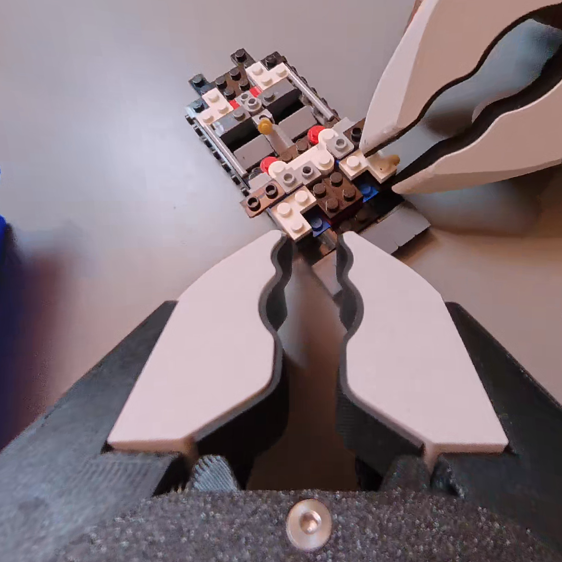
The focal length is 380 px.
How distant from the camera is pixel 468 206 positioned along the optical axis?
149 millimetres

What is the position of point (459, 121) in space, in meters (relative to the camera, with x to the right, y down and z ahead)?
(0.082, -0.072, 0.161)

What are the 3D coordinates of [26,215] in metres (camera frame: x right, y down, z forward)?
(-0.116, -0.031, 0.185)

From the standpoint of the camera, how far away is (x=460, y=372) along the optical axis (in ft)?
0.24

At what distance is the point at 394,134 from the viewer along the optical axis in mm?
124

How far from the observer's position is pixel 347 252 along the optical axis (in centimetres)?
11.3

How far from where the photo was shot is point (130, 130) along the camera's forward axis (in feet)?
0.63

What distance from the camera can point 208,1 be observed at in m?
0.21

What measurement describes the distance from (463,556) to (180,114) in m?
0.20

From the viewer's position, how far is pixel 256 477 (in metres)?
0.13

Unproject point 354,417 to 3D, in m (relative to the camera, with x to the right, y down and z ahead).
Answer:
(0.014, 0.025, 0.070)

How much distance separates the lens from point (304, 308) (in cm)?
14.9

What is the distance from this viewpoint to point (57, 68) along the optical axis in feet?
0.70
